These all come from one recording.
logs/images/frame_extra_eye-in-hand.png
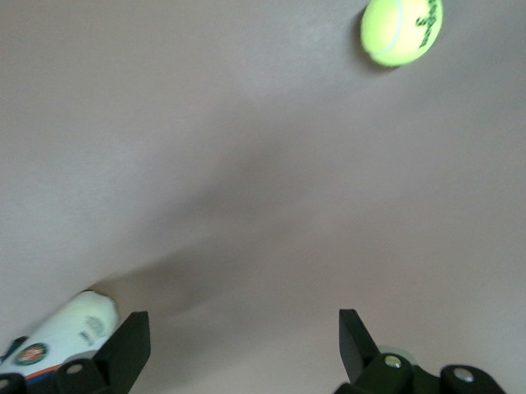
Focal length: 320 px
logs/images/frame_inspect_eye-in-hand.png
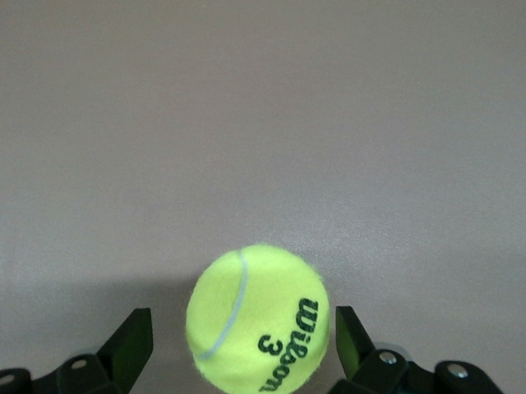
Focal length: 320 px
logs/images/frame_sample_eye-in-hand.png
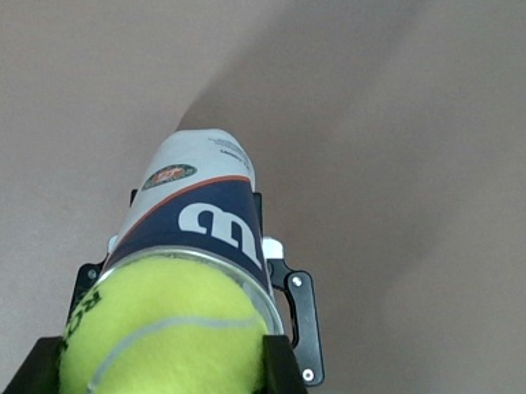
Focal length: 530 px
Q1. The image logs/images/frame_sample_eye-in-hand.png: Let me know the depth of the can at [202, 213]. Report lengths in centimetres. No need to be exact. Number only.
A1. 21

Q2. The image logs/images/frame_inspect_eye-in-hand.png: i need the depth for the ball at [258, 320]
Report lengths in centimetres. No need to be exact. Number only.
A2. 12

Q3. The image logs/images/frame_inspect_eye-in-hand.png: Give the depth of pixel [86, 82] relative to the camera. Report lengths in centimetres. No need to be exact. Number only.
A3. 21

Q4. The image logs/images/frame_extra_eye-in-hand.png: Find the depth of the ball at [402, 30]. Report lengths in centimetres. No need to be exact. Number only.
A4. 27

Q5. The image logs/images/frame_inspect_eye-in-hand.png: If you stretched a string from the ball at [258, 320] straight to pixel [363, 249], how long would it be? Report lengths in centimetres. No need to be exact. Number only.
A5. 9

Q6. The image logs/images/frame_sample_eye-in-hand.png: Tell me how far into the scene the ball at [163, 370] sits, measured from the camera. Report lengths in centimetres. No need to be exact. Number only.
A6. 14

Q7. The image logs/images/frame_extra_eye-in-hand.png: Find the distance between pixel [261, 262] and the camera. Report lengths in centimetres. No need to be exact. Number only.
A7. 42

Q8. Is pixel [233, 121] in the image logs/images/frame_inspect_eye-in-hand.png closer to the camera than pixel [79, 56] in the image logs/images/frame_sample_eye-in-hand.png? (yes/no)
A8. yes

